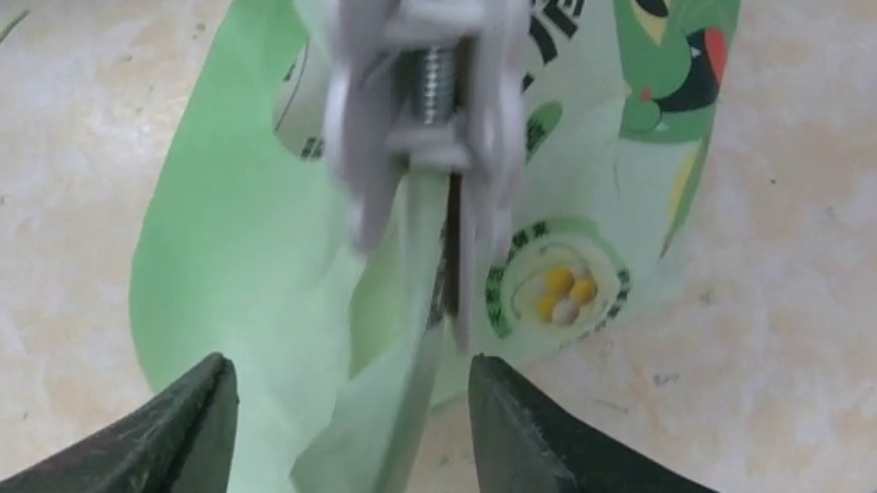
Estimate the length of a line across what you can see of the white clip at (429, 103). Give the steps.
Actual size ~ 2.4 cm
Endpoints: (327, 102), (521, 105)
Size in the image = sqrt((521 - 327)**2 + (105 - 102)**2) = 194 px
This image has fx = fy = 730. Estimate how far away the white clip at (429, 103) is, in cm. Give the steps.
Depth = focal length * actual size / size in the image = 730 * 2.4 / 194 = 9.0 cm
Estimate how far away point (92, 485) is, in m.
0.082
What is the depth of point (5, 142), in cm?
30.7
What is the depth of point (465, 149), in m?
0.100
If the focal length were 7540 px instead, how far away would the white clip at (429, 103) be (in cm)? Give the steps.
Depth = focal length * actual size / size in the image = 7540 * 2.4 / 194 = 93.3 cm
